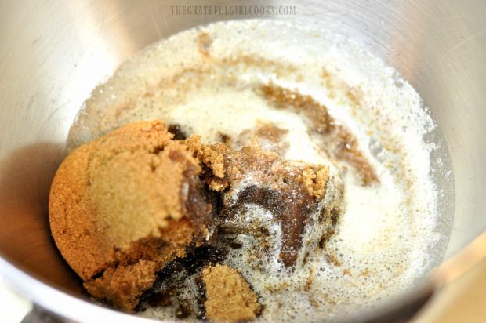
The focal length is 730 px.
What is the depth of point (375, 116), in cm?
34.4
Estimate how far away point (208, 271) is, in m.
0.29
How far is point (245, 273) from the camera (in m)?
0.30
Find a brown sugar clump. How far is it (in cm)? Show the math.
Location: (128, 209)
Opposite edges: (88, 291), (165, 126)
Apparent span = √((165 − 88)² + (291 − 126)²) = 182 px
Actual span ≈ 6.8 cm
Depth = focal length × actual span ÷ apparent span = 730 × 6.8 ÷ 182 = 27.3 cm
